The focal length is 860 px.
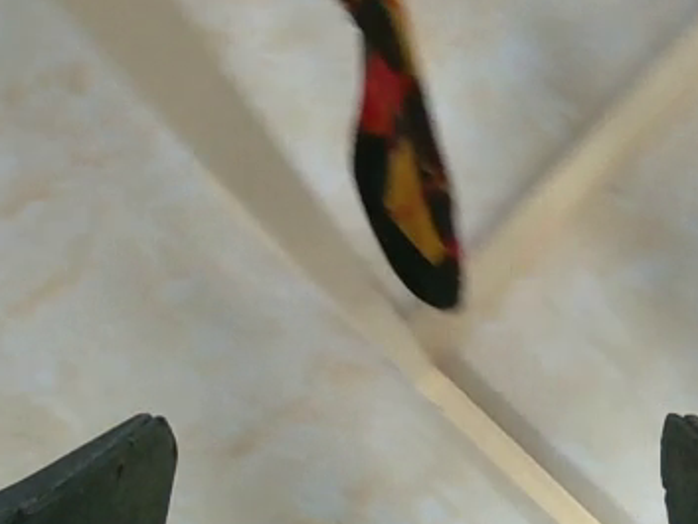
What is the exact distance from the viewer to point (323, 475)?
387mm

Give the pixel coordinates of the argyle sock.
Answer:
[388, 111]

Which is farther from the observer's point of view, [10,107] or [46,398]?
[10,107]

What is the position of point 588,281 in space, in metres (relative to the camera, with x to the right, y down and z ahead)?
(0.110, 0.009, 0.385)

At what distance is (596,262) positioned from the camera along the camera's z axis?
38.7 centimetres

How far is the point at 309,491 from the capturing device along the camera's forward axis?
1.266ft

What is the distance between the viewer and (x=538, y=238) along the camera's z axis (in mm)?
396

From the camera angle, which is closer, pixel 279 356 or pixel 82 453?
pixel 82 453

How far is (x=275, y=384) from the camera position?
1.323 feet

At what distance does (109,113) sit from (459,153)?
0.19 m

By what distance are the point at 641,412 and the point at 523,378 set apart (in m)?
0.05

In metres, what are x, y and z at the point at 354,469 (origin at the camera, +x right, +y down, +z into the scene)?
(0.003, 0.095, 0.384)

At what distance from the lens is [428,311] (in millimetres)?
399

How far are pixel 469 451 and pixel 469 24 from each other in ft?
0.69

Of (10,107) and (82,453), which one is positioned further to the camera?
(10,107)

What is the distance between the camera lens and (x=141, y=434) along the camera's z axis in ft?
0.45

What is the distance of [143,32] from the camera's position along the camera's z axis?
118mm

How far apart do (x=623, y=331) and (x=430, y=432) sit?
0.10 metres
